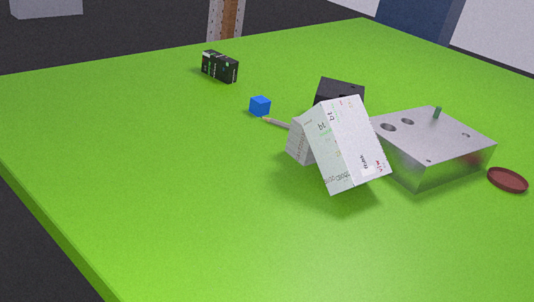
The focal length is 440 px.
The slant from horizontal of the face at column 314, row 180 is 0 deg.
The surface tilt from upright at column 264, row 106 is 1 deg.
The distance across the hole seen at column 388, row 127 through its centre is 2.5 centimetres.
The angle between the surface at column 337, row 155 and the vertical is 0 deg.
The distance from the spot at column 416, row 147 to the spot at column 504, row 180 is 16.5 centimetres.
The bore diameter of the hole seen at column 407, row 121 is 2.2 centimetres.
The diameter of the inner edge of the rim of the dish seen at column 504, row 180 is 5.6 centimetres.
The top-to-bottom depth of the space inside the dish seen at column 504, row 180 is 0.7 centimetres.
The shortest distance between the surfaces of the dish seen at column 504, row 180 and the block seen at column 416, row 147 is 0.8 centimetres.
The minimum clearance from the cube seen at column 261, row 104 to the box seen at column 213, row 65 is 9.4 centimetres.
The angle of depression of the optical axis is 31 deg.
